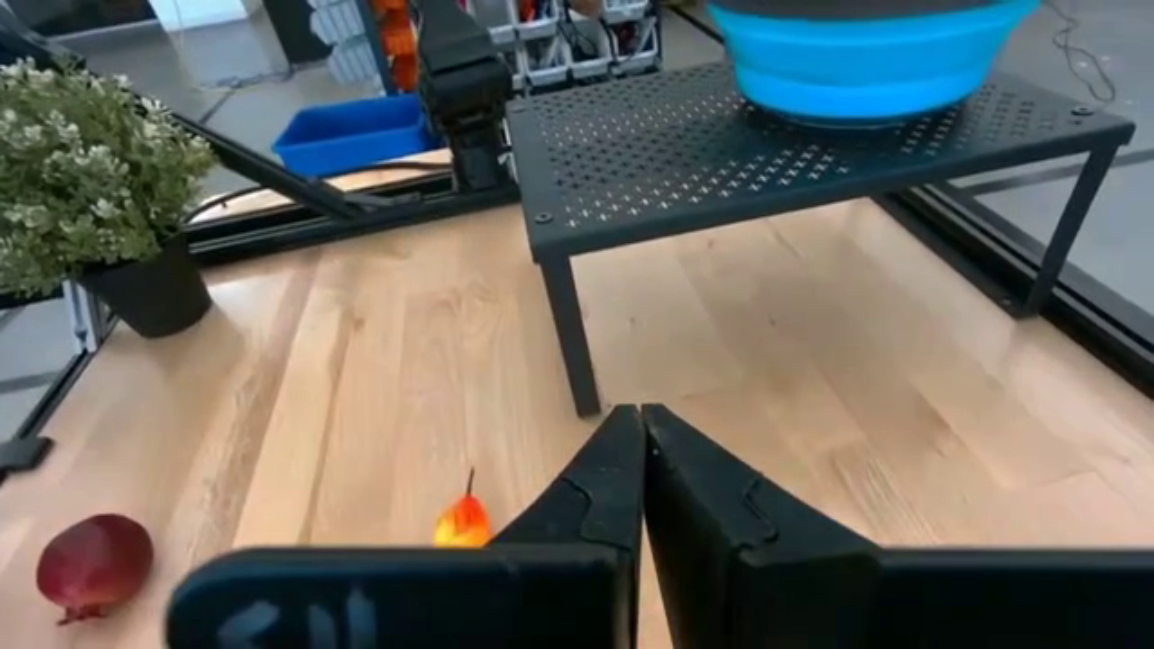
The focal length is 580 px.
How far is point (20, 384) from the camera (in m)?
0.477
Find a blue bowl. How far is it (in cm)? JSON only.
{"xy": [866, 53], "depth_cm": 28.6}
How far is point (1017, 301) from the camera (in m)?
0.391
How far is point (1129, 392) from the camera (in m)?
0.335
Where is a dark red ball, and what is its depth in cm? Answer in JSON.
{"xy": [94, 566], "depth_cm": 29.9}
